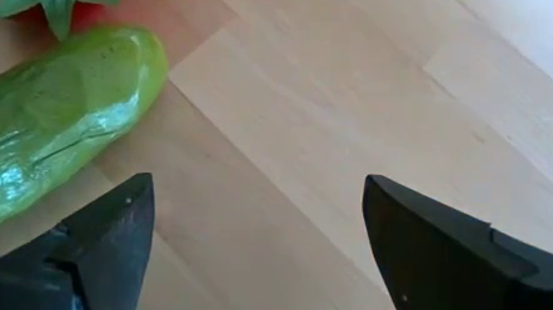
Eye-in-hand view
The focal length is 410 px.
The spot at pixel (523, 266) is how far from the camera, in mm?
70 millimeters.
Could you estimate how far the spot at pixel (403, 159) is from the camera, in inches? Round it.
7 inches.
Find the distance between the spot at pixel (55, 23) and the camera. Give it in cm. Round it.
15 centimeters.
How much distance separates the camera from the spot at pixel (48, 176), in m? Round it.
0.13 meters.
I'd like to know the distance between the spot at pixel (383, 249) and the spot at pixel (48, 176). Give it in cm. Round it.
11 centimeters.
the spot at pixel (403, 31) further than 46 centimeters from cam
No.
